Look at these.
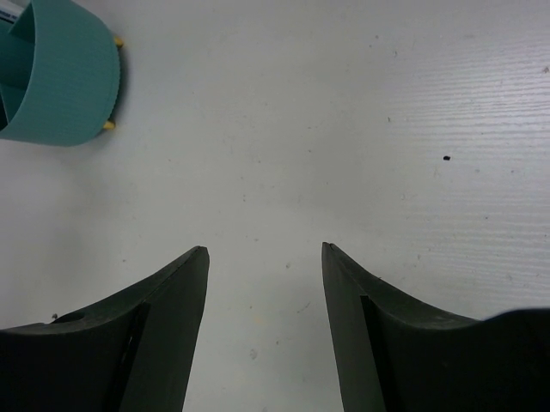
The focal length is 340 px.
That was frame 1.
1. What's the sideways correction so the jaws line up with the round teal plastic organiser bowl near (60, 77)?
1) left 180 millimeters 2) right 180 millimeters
1
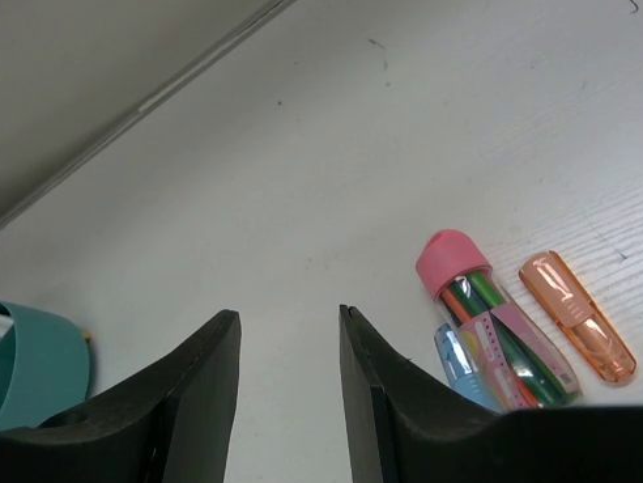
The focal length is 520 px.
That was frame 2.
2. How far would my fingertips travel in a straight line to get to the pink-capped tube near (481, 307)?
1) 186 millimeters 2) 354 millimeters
1
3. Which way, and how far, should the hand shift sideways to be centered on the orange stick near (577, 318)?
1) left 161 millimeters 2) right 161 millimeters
2
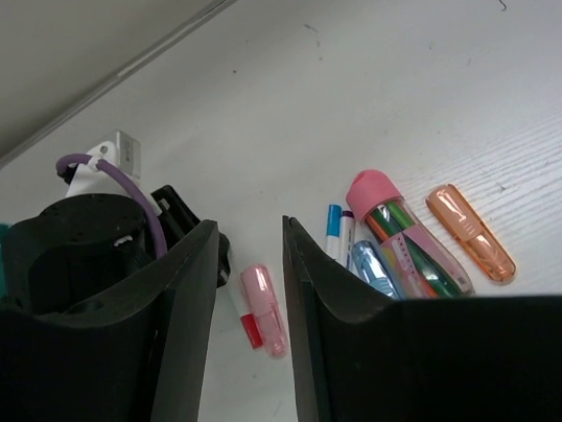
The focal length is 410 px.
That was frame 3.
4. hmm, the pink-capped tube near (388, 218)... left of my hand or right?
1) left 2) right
2
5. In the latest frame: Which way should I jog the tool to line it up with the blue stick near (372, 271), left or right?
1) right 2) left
1
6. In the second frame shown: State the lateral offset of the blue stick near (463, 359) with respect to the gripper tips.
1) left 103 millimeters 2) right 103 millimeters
2
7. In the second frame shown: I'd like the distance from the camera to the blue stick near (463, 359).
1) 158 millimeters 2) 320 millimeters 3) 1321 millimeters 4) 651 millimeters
2
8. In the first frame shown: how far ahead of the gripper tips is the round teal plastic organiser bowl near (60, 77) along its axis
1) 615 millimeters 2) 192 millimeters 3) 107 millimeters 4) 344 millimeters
2
